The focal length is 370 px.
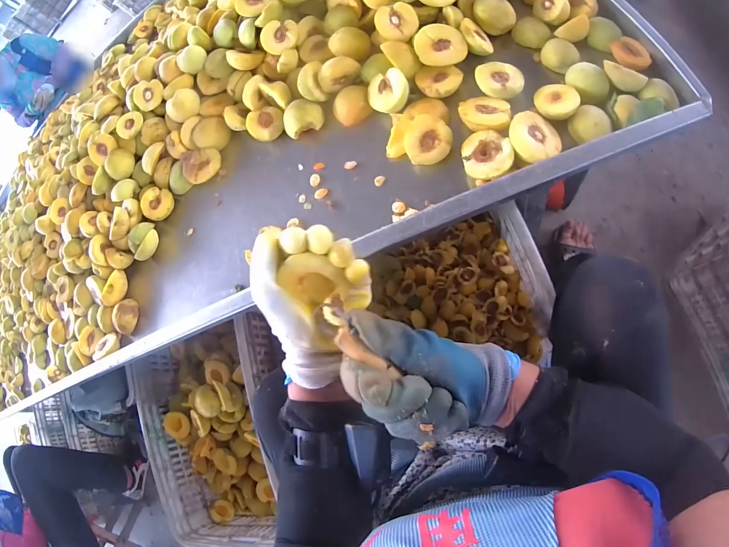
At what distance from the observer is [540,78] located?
40.4cm

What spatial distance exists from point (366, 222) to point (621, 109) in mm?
344

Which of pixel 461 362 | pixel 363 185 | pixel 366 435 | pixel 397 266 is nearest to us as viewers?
pixel 461 362

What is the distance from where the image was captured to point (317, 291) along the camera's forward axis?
0.33 m

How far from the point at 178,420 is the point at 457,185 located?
2.354 feet

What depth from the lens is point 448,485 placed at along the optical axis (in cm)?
30.2

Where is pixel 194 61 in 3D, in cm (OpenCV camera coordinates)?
(-29.2, -36.7, 51.3)

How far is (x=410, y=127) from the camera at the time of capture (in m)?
0.39

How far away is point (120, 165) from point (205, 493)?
2.468 ft

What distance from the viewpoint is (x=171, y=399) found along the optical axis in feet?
2.42

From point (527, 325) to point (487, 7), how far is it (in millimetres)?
506

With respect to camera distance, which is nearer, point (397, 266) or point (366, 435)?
point (366, 435)

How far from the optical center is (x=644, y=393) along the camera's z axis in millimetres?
231

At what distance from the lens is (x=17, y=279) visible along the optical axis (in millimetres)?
733

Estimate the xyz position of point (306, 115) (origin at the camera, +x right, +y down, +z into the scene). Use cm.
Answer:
(-7.9, -21.6, 46.8)

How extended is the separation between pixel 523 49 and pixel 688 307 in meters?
0.62

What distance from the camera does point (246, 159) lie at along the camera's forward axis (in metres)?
0.53

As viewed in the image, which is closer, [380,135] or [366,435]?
[366,435]

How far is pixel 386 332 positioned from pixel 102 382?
0.78m

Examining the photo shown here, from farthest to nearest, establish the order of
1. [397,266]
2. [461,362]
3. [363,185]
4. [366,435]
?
1. [397,266]
2. [363,185]
3. [366,435]
4. [461,362]

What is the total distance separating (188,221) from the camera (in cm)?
55.2

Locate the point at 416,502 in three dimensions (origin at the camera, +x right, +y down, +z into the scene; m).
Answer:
(0.053, 0.227, 0.314)
